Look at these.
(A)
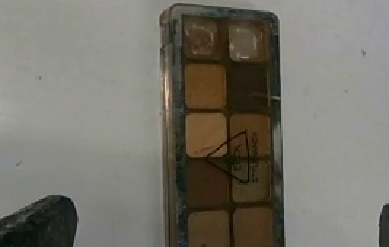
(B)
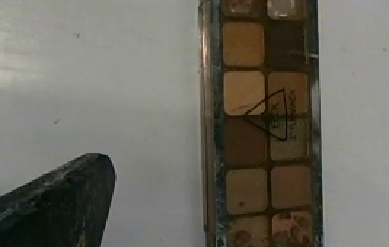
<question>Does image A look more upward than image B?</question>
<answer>yes</answer>
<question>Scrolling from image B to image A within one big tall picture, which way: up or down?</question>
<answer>up</answer>
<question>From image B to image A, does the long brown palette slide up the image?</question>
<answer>no</answer>
